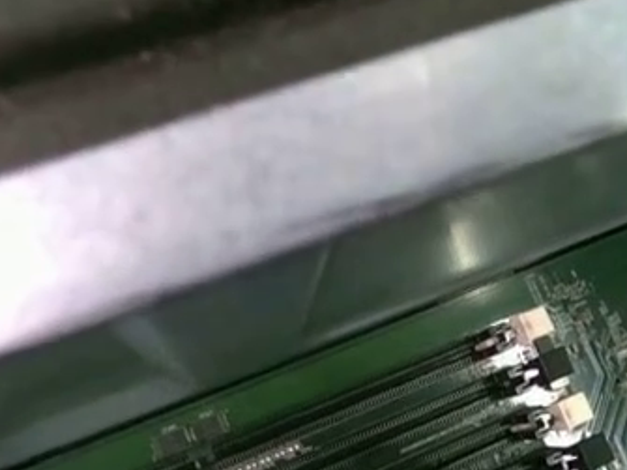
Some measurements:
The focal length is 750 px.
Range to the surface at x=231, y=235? Estimated at 2.9 cm.
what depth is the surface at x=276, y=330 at Approximately 13.9 cm.
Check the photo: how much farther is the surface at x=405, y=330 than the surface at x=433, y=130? Around 14.7 cm deeper.
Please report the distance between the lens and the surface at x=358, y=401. 17.2 cm.
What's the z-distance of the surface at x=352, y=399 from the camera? Around 17.2 cm.
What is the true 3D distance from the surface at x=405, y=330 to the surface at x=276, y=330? Looks like 4.8 cm.
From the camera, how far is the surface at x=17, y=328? Roughly 2.7 cm from the viewpoint.
